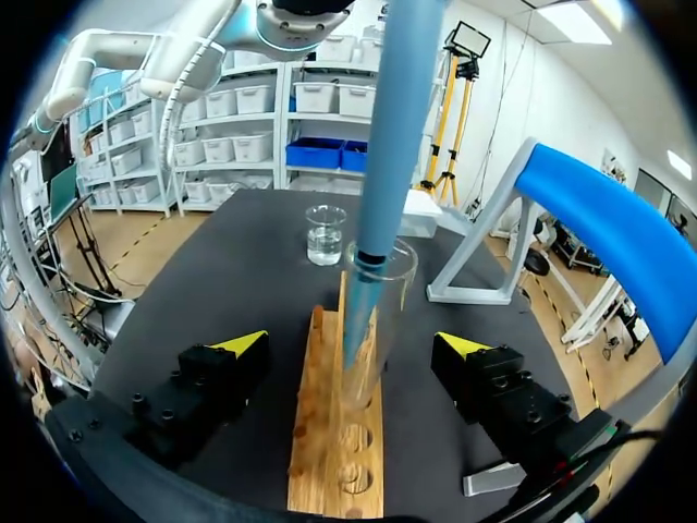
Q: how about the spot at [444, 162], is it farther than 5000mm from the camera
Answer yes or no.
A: No
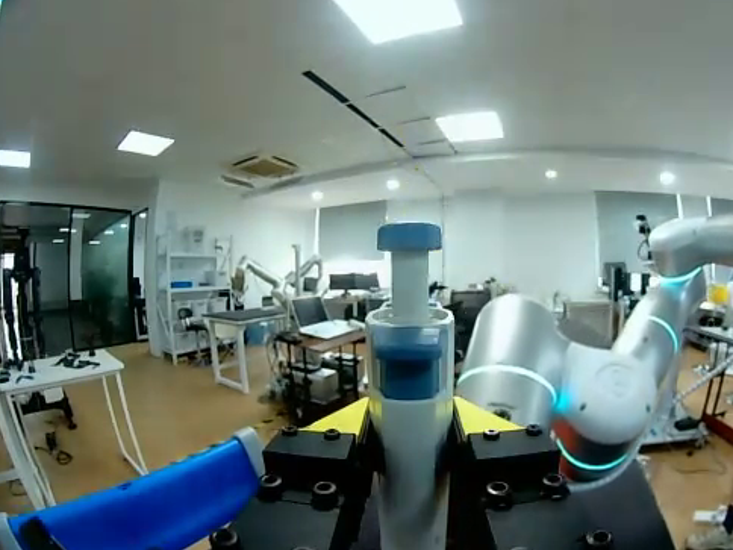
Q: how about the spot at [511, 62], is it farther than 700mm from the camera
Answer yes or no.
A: Yes
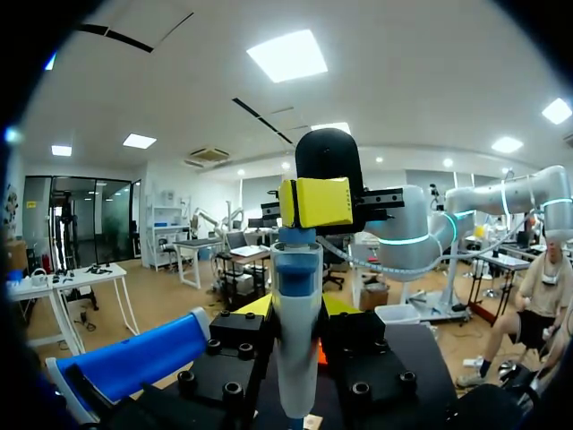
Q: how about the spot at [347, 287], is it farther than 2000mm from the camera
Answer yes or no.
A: Yes
